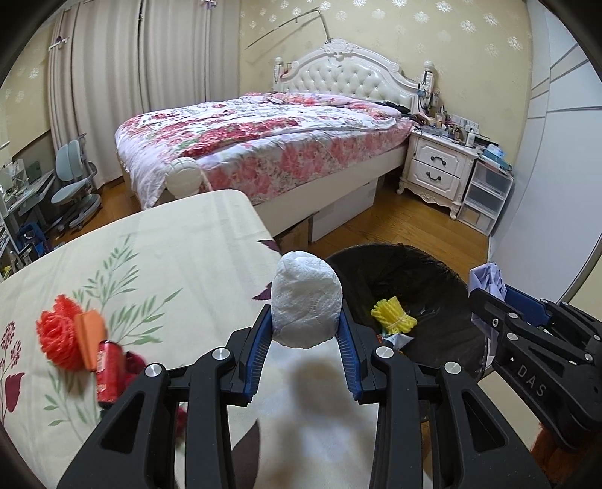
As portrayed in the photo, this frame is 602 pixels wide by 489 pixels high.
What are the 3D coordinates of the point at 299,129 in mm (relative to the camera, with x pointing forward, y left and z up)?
(761, 12, 450)

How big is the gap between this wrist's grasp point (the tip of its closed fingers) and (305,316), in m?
0.027

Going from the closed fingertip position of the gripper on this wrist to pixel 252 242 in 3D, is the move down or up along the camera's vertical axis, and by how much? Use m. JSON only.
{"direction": "up", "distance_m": 0.046}

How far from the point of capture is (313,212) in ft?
3.330

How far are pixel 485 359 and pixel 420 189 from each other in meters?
1.675

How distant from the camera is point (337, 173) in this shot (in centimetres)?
99.7

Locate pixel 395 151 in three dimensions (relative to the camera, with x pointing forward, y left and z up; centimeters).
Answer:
(138.2, -63.3, 69.6)

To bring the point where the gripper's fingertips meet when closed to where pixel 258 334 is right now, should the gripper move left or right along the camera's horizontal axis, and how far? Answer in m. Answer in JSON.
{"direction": "left", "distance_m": 0.018}

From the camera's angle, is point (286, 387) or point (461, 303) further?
point (461, 303)

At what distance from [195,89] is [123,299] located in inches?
119.45

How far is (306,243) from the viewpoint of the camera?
3.841 feet

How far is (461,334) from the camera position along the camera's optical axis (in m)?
0.264

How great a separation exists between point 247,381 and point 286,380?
88 millimetres

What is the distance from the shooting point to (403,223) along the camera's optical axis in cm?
141.8

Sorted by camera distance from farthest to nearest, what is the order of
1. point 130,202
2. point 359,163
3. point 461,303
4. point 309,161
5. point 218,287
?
point 130,202 > point 359,163 > point 309,161 > point 461,303 > point 218,287

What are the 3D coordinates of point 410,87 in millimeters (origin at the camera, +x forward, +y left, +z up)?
(1448, -931, 1428)

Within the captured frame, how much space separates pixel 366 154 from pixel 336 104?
66.4cm

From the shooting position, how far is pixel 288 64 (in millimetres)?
2119

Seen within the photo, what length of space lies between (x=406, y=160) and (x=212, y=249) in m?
1.737

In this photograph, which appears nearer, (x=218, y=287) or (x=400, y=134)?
(x=218, y=287)

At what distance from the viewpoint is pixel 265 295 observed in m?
0.197

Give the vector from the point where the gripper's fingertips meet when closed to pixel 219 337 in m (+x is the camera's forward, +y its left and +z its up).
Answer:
(0.031, 0.064, -0.031)

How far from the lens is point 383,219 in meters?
1.445

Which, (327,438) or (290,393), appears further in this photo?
(290,393)

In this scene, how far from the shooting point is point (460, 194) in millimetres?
1377

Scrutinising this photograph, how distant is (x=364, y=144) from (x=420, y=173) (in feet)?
2.476

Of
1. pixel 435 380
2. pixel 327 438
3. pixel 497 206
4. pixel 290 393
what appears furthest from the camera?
pixel 497 206
